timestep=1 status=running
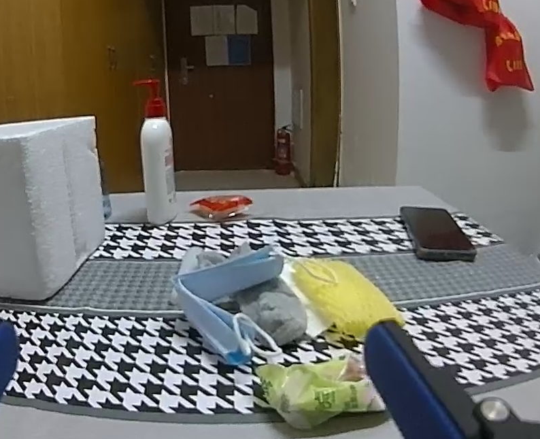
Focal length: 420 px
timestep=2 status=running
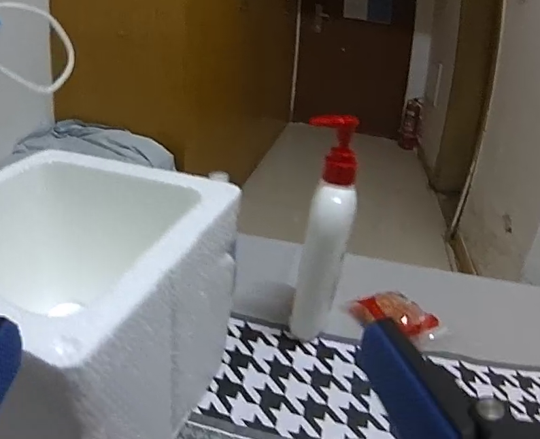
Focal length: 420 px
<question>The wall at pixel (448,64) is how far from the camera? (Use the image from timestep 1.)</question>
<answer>about 1.41 m</answer>
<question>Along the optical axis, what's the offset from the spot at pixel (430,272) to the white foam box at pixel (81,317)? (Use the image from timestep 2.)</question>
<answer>about -0.35 m</answer>
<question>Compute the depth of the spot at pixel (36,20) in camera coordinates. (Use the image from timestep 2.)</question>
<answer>about 1.25 m</answer>
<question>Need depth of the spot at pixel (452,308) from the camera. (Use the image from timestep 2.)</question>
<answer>about 0.44 m</answer>
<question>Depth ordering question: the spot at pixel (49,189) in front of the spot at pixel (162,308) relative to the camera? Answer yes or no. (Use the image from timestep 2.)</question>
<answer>no</answer>
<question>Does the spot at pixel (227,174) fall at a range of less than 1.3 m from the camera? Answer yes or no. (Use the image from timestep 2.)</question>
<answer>no</answer>
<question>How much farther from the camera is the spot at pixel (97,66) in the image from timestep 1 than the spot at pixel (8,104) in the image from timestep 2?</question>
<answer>0.58 m</answer>
